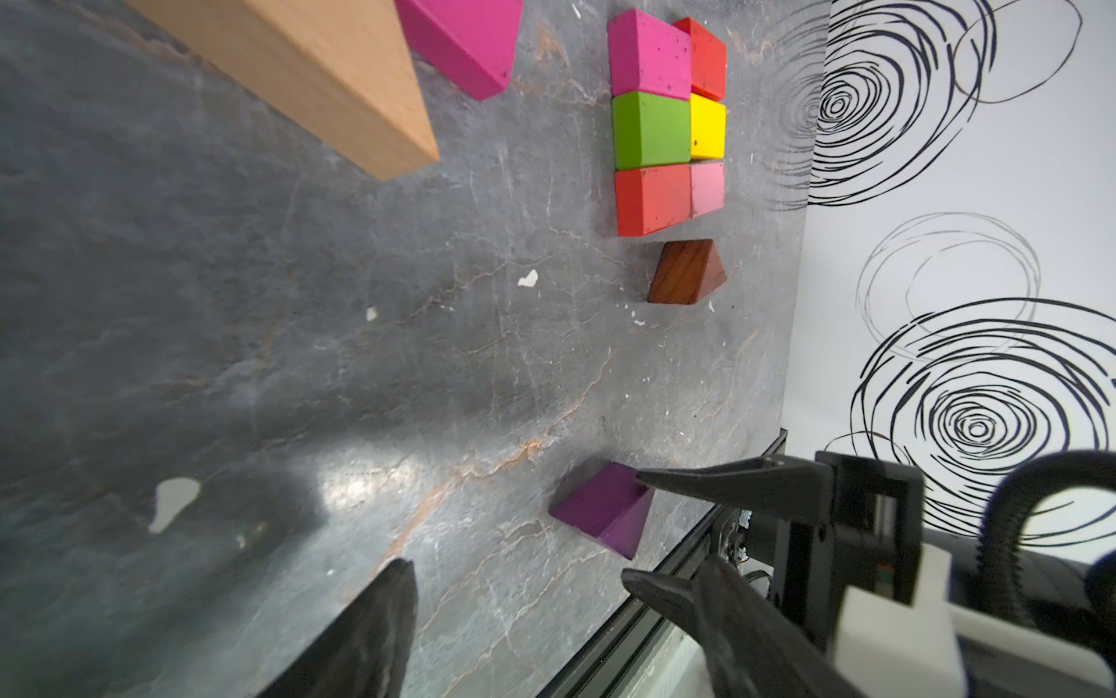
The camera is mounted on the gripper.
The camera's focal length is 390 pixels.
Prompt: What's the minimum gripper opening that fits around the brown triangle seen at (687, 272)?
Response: It measures about 4.3 centimetres.

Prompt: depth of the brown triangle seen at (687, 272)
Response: I'd estimate 22.7 centimetres.

